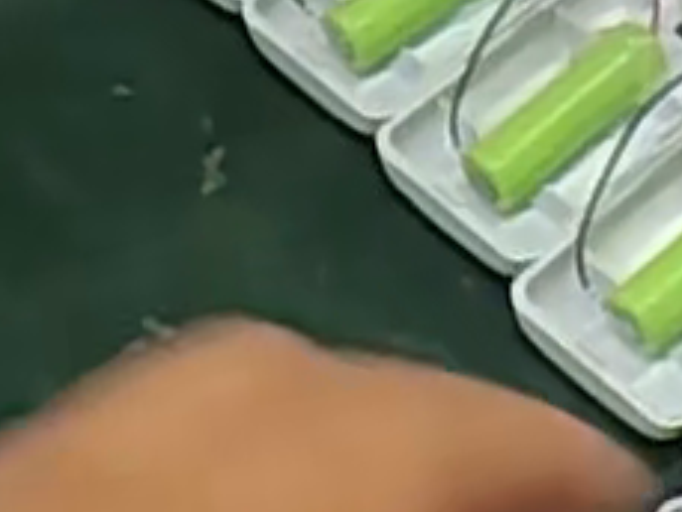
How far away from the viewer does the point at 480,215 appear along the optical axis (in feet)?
1.294

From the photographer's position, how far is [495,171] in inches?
15.51

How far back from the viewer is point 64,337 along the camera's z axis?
0.402 m

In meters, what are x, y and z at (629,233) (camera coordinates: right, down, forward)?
(0.056, -0.004, 0.384)

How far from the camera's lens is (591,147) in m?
0.397

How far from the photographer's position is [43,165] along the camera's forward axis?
1.379 feet

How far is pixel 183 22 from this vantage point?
1.410 ft

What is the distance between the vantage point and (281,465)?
185mm

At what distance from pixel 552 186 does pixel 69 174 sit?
0.100 m

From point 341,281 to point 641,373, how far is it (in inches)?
2.51

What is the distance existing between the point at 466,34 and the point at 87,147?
3.22 inches

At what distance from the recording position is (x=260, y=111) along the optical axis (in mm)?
418

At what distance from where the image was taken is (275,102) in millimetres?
417

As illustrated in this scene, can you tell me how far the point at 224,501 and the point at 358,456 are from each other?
0.016 meters

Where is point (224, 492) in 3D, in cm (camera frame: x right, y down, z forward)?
(-1.0, 2.1, 18.0)

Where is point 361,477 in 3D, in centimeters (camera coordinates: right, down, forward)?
(0.2, 2.1, 18.8)
